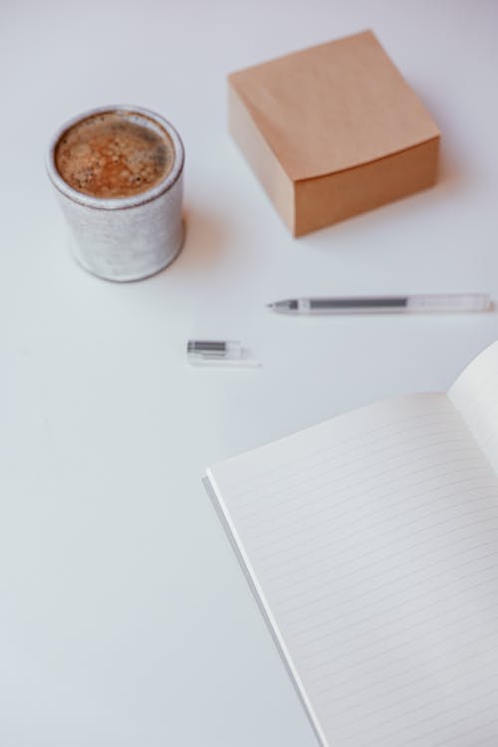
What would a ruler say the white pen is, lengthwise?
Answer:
It's 13.6 cm long.
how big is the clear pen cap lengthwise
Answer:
About 4.4 cm, I think.
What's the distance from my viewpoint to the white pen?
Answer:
Roughly 92.8 cm from the viewpoint.
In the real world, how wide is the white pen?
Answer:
I'd say 1.0 cm.
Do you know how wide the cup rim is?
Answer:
About 8.0 cm across.
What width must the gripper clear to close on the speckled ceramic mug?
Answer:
It measures about 7.0 cm.
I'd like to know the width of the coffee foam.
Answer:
Just about 7.1 cm.
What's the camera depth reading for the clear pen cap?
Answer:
It's 91.2 cm away.
